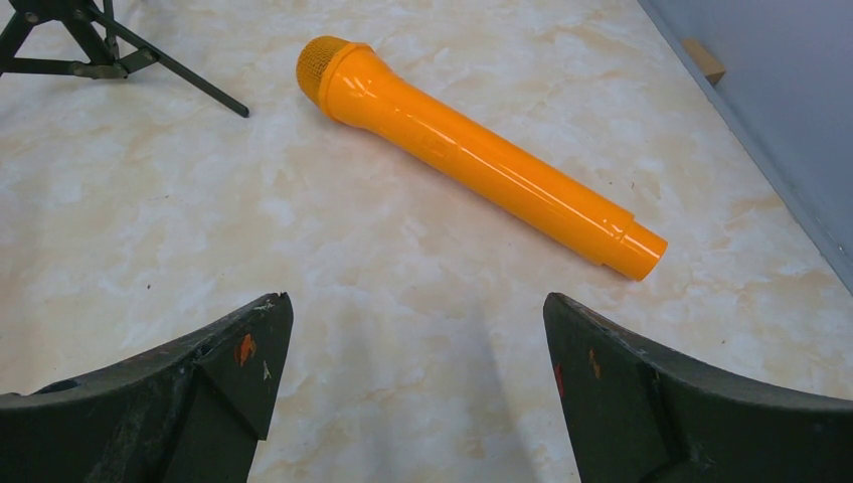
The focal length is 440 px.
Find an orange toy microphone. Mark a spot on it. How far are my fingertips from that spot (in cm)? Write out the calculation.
Where the fingertips would meet: pixel (415, 304), depth ≈ 14.9 cm
Orange toy microphone: pixel (473, 151), depth ≈ 23.3 cm
Ahead = object depth - fingertip depth = 23.3 - 14.9 = 8.4 cm
Right of the fingertips ≈ 2.9 cm
Down from the fingertips ≈ -7.0 cm
Straight-line distance = sqrt(ahead^2 + right^2 + down^2) = sqrt(8.4^2 + 2.9^2 + (-7.0)^2) = 11.3 cm
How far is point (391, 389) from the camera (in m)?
0.20
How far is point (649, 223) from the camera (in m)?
0.25
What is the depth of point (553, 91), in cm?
30.5
